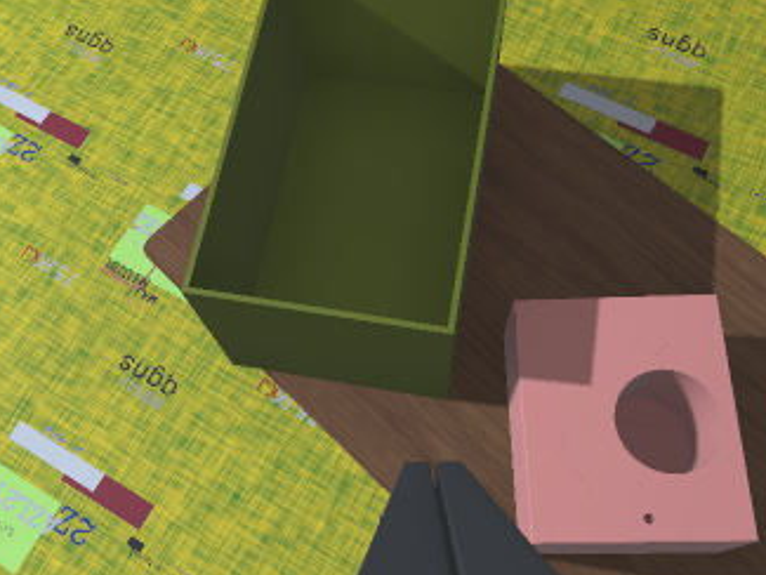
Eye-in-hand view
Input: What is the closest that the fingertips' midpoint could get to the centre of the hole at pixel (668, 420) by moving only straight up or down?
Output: 12.7 centimetres
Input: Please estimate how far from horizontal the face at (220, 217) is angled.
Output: 89°
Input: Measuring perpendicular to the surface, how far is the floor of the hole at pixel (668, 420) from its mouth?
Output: 5.3 centimetres
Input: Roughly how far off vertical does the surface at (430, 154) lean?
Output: 90°
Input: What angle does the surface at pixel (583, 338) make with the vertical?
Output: 90°
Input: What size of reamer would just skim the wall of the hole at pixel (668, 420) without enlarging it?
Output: 4.6 centimetres
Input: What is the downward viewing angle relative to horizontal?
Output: 68°
